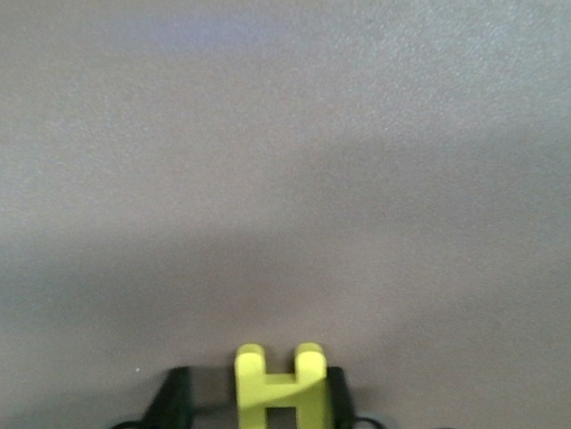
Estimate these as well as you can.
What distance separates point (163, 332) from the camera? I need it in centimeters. 15 cm, roughly.
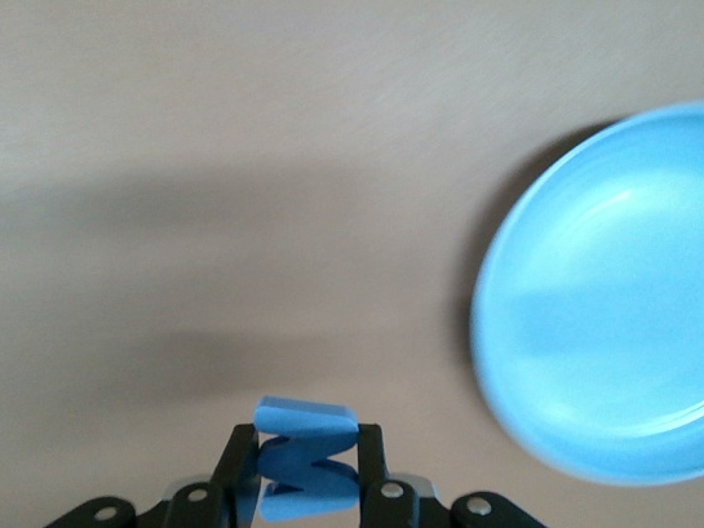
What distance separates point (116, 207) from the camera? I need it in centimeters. 25 cm, roughly.
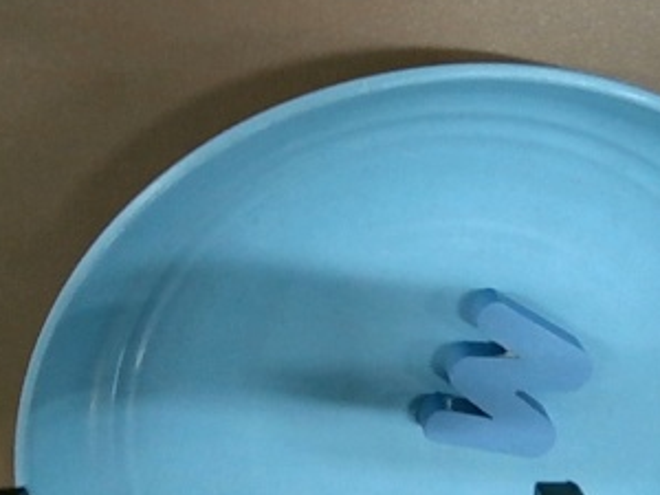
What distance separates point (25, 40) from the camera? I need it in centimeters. 18 cm, roughly.
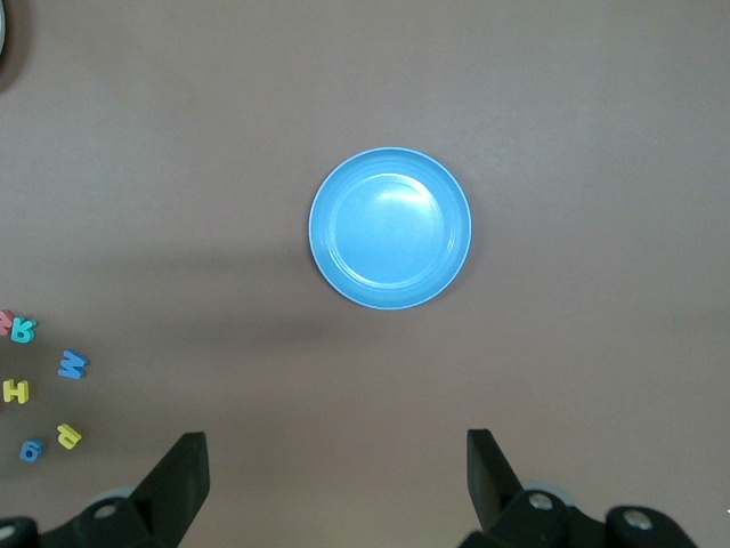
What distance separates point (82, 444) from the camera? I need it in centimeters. 63 cm, roughly.
